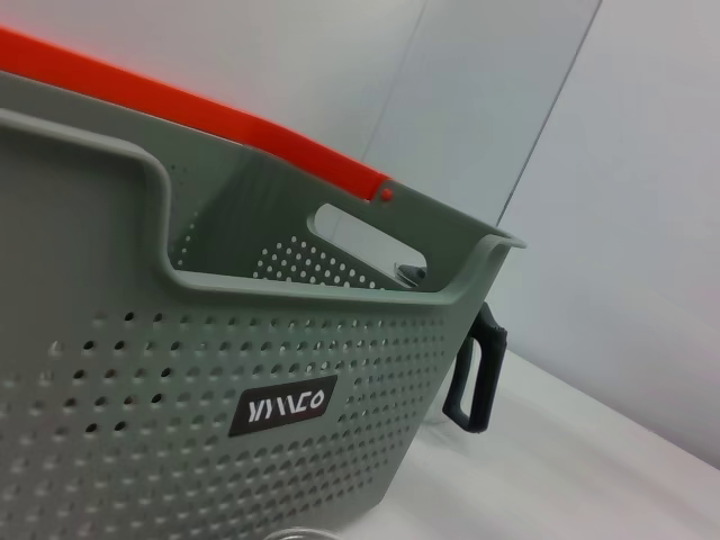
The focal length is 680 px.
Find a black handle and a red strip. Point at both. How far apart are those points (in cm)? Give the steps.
Black handle: at (486, 331), depth: about 56.6 cm
Red strip: at (28, 56), depth: about 40.6 cm
Offset across the image: about 34.8 cm
Depth offset = 56.6 - 40.6 = 16.0 cm
Straight-line distance = sqrt(offset across the image^2 + depth offset^2) = sqrt(34.8^2 + 16.0^2) = 38.3 cm
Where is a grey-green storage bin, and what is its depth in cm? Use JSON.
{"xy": [188, 398], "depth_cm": 24.9}
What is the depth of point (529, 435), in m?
0.690
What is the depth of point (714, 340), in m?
0.849
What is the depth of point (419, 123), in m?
0.725
